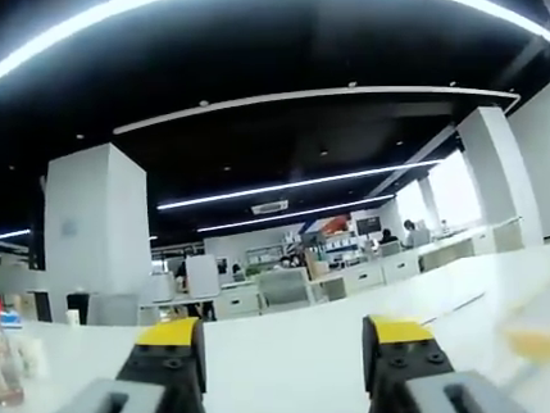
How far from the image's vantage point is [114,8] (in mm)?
1285

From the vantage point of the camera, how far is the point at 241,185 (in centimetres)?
495.0

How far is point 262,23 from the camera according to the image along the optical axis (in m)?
2.03

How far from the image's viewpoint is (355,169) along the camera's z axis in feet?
17.35

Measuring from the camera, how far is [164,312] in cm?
299.9

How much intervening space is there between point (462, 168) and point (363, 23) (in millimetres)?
4223

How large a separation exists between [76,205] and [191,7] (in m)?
2.49

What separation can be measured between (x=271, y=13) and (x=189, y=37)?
762 mm

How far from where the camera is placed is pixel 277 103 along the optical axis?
3120mm

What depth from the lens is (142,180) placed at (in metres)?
3.67

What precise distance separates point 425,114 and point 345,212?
94.61 inches

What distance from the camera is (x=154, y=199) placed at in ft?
15.73

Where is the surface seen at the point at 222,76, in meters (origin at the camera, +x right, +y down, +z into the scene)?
(-0.555, -1.350, 2.561)

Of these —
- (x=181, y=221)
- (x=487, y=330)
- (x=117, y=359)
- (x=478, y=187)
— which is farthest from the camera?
(x=181, y=221)

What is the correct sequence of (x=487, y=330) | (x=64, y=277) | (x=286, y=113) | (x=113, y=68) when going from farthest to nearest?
(x=286, y=113)
(x=64, y=277)
(x=113, y=68)
(x=487, y=330)

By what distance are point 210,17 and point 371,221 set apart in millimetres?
4373

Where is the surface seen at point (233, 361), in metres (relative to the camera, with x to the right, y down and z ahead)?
(-0.074, 0.276, 0.424)

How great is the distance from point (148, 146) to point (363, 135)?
3.29 meters

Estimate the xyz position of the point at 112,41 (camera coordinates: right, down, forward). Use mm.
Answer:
(-1450, -1427, 1738)

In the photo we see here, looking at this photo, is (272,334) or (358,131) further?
(358,131)

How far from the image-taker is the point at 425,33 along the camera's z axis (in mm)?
2243
